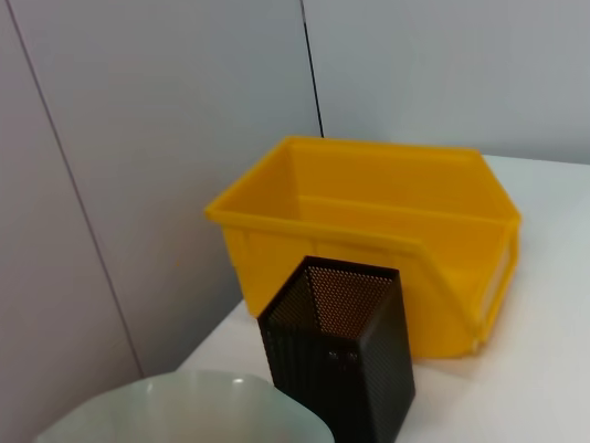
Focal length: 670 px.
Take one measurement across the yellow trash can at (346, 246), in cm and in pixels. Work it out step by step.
Real span ≈ 23.9 cm
Endpoints: (225, 238), (517, 259)
Apparent span = √((517 − 225)² + (259 − 238)²) = 293 px
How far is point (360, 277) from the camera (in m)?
0.457
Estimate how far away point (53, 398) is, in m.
0.511
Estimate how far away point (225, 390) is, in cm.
45.3
